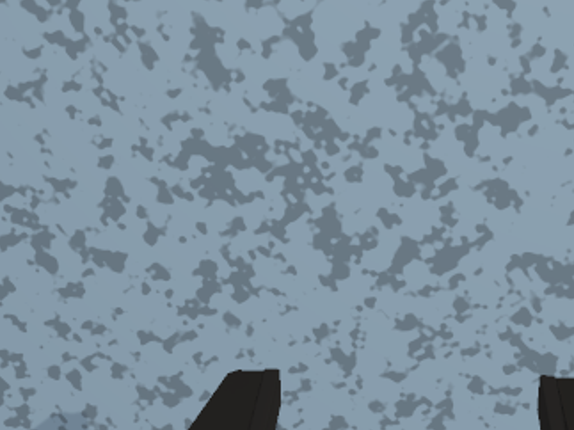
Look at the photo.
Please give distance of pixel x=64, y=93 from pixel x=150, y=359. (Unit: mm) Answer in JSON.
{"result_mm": 47}
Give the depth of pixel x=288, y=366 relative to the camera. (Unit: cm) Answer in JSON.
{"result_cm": 17.9}
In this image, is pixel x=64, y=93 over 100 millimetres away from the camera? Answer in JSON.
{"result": true}
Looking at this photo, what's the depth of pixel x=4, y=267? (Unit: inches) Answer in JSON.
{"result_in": 7.1}
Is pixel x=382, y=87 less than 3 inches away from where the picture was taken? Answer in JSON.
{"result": false}
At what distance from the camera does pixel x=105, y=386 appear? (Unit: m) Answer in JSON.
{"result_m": 0.186}
